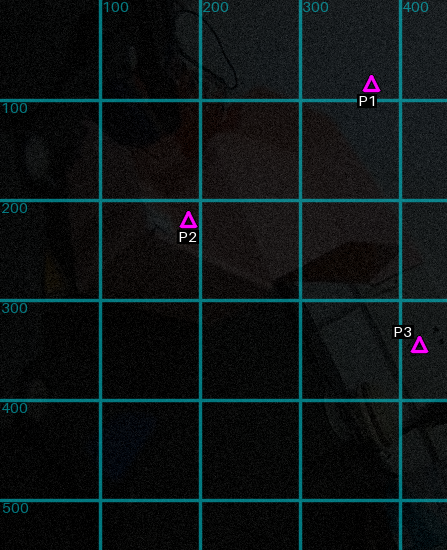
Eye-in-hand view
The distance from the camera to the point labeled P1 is 52.6 cm.
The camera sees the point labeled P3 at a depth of 45.3 cm.
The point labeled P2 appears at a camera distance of 31.7 cm.
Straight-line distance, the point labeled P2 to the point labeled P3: 32.3 cm.
